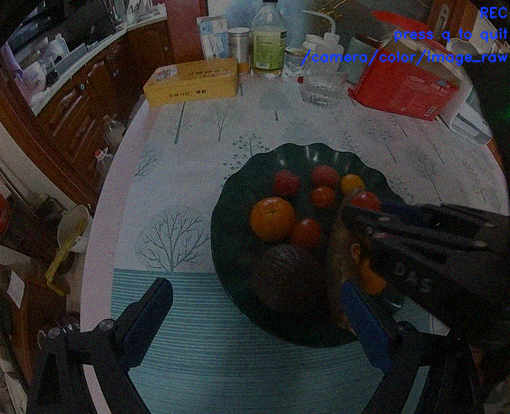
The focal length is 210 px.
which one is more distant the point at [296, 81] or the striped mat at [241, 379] Of the point at [296, 81] and the striped mat at [241, 379], the more remote from the camera is the point at [296, 81].
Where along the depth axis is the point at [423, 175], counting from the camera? The point at [423, 175] lies at roughly 0.296 metres from the camera.
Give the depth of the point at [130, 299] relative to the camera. The distance from the camera to the point at [130, 299] is 0.194 metres.
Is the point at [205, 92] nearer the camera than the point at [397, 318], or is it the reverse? Between the point at [205, 92] and the point at [397, 318], the lens is nearest to the point at [397, 318].
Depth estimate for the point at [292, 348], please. Measured from the camera, the point at [292, 348] is 0.177 metres away.
